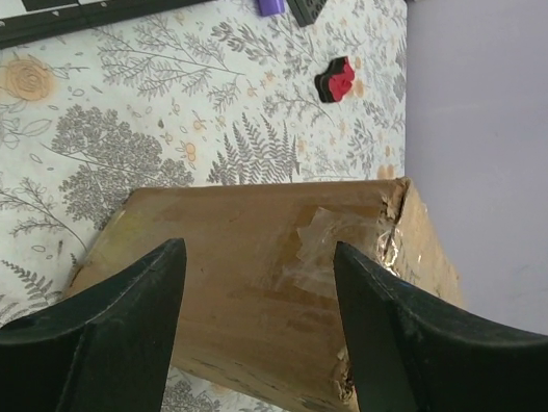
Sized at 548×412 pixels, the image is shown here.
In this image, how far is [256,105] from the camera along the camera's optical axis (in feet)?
1.449

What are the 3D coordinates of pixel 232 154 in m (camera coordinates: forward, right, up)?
(0.412, -0.042, 0.052)

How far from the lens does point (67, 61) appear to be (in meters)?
0.278

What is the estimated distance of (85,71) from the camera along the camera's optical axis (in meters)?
0.288

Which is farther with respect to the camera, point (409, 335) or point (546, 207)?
point (546, 207)

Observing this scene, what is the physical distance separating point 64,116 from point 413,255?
0.242 metres

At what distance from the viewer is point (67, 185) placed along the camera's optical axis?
278mm

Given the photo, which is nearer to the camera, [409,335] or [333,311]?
[409,335]

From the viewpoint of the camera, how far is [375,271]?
11.2 cm

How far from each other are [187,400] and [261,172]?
0.237 metres

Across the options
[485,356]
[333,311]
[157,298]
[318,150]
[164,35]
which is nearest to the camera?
[485,356]

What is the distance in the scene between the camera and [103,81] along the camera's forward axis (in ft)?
0.982

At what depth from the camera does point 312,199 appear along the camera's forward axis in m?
0.209

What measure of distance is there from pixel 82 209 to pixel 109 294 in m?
0.220

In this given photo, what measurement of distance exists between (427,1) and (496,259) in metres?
0.534

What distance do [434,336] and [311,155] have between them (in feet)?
1.552

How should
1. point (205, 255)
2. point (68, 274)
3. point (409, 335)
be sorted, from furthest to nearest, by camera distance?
1. point (68, 274)
2. point (205, 255)
3. point (409, 335)

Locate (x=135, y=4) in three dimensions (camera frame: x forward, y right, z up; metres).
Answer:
(0.298, -0.103, 0.150)

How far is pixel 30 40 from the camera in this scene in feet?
0.796

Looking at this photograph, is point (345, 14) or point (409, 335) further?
point (345, 14)

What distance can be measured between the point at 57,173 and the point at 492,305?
2.445 feet

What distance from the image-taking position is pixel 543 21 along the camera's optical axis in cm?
71.7

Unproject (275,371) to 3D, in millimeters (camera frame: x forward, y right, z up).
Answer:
(169, 0, -69)
